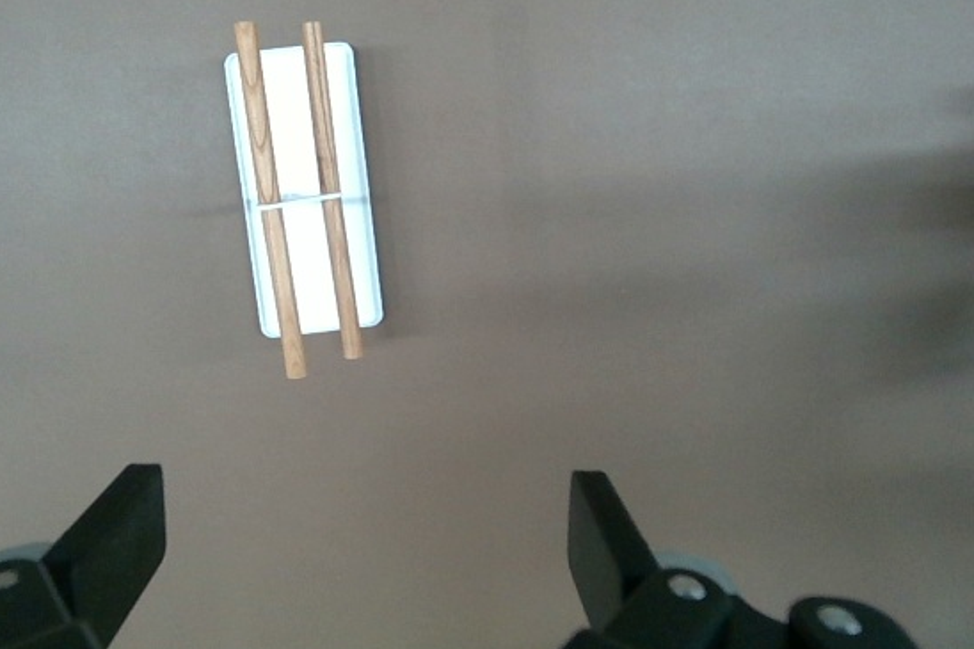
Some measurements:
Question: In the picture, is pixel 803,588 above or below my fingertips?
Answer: below

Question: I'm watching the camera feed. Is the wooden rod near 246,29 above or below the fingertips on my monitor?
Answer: above

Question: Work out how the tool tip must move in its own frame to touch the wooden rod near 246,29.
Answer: left: 9.7 centimetres, then up: 17.9 centimetres, then forward: 29.7 centimetres

